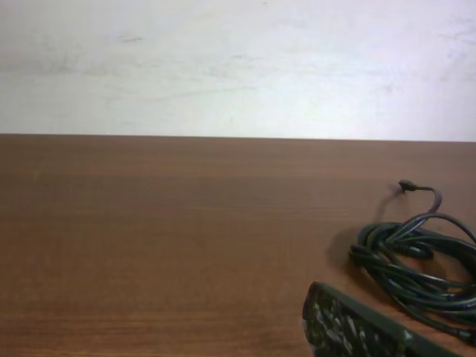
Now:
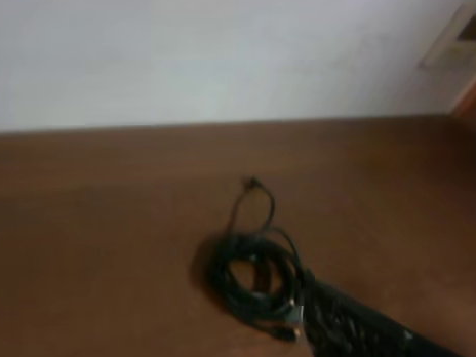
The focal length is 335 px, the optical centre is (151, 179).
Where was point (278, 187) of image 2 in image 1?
[440, 195]
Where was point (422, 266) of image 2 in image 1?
out of view
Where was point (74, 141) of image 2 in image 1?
[197, 144]
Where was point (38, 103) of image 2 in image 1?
[168, 107]
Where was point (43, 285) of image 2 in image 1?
[163, 243]
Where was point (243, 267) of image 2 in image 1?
[402, 259]
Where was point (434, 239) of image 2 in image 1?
out of view
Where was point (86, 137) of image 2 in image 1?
[209, 143]
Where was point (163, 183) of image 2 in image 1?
[291, 180]
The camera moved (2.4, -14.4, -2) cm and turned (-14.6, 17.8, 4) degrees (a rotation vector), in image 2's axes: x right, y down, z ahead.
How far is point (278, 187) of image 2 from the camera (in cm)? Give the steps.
Same point in image 1: (440, 195)
Lens distortion: small
Without the rotation = (440, 195) rotated by (14.6, -17.8, -4) degrees = (295, 99)
Disparity in y = 99 - 187 = -88 px
Pixels from centre = 99 - 179 = -80 px
Depth = (focal length × move down - pixels from centre × move ahead) / disparity = (335 × (-14.4) - (-80) × (-2)) / (-88) = (-4824 - 160) / (-88) = -4984 / (-88) = 56.6 cm
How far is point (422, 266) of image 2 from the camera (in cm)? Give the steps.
Same point in image 1: out of view, so can't triangulate
Depth by eye ≈ 49.0 cm
